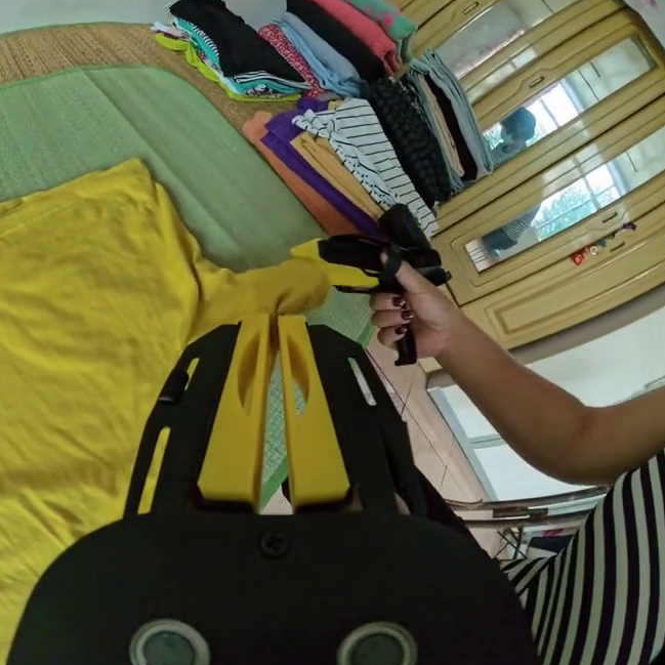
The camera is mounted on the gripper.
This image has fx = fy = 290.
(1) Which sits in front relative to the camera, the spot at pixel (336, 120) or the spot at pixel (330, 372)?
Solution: The spot at pixel (330, 372).
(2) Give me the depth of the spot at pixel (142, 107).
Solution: 324mm.
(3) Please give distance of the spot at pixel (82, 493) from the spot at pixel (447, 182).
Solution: 1011mm.
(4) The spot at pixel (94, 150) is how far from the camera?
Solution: 252mm.
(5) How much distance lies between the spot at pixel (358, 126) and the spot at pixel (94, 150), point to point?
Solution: 516mm.
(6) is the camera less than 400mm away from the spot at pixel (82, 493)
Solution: Yep.
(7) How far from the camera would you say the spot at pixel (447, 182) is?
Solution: 773mm.
